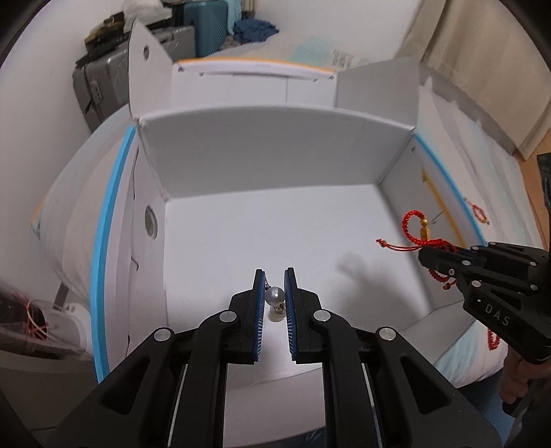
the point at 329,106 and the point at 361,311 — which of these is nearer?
the point at 361,311

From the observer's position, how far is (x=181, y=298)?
192 mm

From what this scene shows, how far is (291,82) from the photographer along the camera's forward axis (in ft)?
1.169

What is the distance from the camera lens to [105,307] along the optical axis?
0.264 ft

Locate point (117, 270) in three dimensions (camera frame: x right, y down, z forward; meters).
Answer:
(-0.096, 0.027, 0.102)

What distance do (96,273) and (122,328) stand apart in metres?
0.038

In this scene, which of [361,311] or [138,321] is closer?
[138,321]

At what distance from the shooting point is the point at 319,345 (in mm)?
64

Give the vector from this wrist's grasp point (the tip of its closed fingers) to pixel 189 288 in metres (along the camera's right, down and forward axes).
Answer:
(-0.086, 0.029, 0.068)

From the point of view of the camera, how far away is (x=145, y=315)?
0.133 m

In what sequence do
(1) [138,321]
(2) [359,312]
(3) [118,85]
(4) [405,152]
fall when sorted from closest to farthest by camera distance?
(1) [138,321] → (2) [359,312] → (4) [405,152] → (3) [118,85]

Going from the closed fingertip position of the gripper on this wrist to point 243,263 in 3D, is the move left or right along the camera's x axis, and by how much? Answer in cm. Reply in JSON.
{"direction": "left", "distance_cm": 3.1}

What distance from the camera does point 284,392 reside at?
0.519 feet

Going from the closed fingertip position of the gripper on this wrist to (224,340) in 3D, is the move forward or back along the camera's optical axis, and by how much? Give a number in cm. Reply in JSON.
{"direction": "back", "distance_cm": 6.6}

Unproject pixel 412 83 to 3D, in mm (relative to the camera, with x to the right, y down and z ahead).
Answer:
(198, -203, 200)

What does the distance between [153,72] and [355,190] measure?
12.97 inches

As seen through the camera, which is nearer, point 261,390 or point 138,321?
point 138,321

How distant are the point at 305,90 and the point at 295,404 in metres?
0.507

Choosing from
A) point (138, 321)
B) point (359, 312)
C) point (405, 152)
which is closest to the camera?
point (138, 321)

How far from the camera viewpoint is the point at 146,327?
0.128 m

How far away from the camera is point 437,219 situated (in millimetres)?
211

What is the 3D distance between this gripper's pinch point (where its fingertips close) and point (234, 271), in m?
0.094

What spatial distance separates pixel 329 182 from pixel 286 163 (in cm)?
8.1

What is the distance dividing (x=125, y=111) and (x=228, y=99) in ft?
0.931

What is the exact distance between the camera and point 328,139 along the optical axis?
0.724ft

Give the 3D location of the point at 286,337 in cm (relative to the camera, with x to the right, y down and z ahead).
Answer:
(1.3, 11.0, 18.8)

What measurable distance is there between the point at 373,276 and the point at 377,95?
289 mm
